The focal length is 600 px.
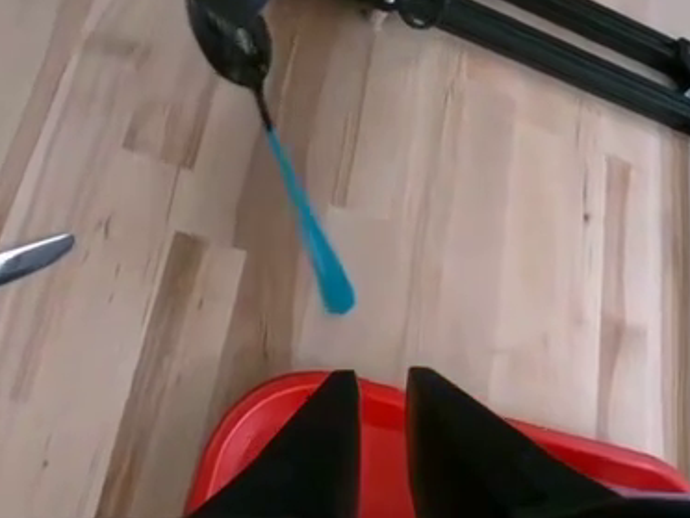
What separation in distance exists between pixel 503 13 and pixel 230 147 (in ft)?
0.873

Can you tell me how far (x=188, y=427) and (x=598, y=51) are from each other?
45.3 cm

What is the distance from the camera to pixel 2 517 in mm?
278

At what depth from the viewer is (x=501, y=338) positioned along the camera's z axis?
41.2cm

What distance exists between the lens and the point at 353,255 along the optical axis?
1.279ft

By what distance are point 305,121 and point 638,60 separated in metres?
0.322

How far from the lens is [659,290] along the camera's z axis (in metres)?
0.478

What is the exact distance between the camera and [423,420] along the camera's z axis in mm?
85

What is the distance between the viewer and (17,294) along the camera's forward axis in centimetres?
31.0

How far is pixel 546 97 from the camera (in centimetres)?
49.5

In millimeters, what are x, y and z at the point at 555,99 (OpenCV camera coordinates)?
(169, -128, 498)

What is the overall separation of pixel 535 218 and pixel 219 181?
23.4 centimetres

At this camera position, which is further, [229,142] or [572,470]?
[229,142]

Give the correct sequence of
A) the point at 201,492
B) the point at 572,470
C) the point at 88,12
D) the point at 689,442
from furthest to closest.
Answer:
the point at 689,442 > the point at 88,12 > the point at 201,492 > the point at 572,470

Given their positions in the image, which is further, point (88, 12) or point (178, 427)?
point (88, 12)

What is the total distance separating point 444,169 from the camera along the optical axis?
437mm

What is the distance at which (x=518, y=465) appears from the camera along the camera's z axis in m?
0.067

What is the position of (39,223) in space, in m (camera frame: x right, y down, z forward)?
(-0.169, -0.019, 0.326)

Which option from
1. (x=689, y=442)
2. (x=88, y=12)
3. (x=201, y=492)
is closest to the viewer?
(x=201, y=492)

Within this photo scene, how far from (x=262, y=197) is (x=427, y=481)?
31.0cm

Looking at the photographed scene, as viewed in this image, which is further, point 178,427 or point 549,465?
point 178,427

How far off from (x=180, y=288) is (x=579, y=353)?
0.281 m

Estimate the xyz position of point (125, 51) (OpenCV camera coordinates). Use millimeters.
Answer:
(-137, -129, 375)
